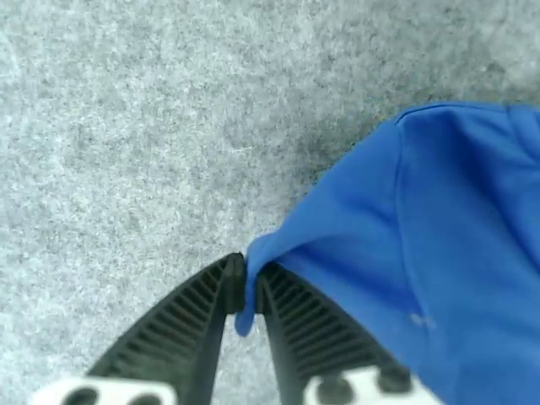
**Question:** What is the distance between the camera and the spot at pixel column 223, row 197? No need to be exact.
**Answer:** 0.18 m

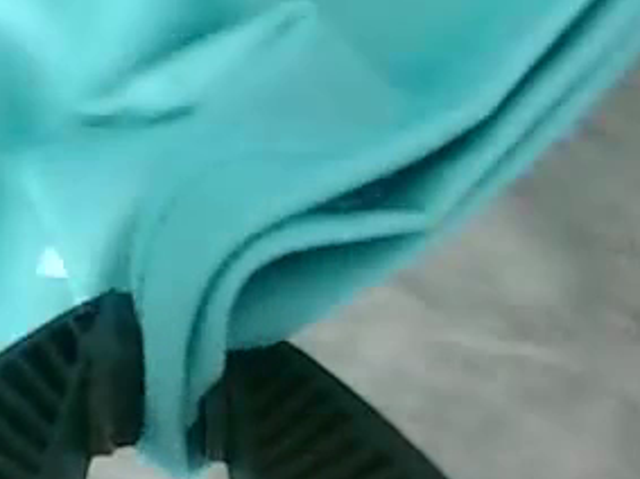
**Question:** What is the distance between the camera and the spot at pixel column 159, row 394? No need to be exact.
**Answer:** 0.13 m

